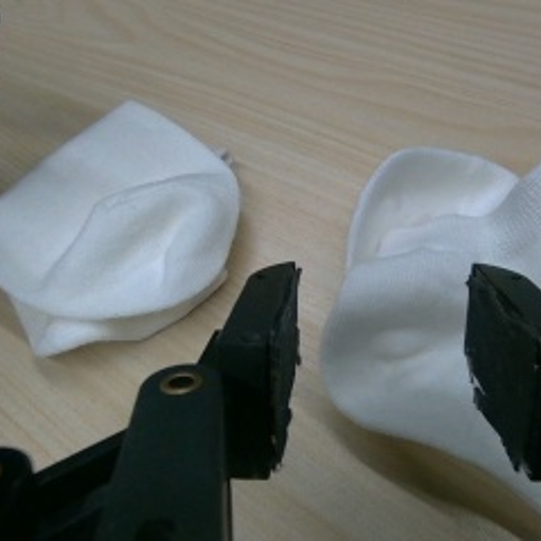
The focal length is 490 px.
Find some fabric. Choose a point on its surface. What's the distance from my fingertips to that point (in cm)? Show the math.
Where the fingertips would meet: at (378, 298), depth ≈ 11.2 cm
Fabric: at (100, 242), depth ≈ 15.5 cm
Forward = object depth − fingertip depth = 15.5 − 11.2 = 4.3 cm
Right of the fingertips ≈ -8.5 cm
Down from the fingertips ≈ -1.5 cm
Total distance = √(forward² + right² + down²) = √(4.3² + (-8.5)² + (-1.5)²) = 9.6 cm
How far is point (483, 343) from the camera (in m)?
0.09
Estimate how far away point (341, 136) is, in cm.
20.0
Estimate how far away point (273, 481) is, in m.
0.13
